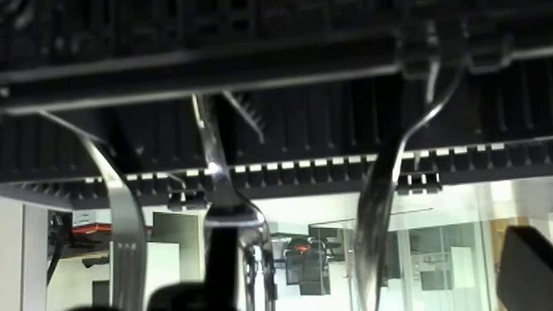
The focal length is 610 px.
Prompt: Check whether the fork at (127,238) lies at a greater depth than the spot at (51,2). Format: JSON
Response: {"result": true}

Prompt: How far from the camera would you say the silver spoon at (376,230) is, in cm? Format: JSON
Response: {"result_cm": 16.9}

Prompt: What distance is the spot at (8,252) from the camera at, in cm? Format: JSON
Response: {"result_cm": 201.2}

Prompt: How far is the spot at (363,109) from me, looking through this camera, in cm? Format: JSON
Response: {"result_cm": 18.9}

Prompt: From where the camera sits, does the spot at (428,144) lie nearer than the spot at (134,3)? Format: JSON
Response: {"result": false}

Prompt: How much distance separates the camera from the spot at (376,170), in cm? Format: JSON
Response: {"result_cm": 17.2}

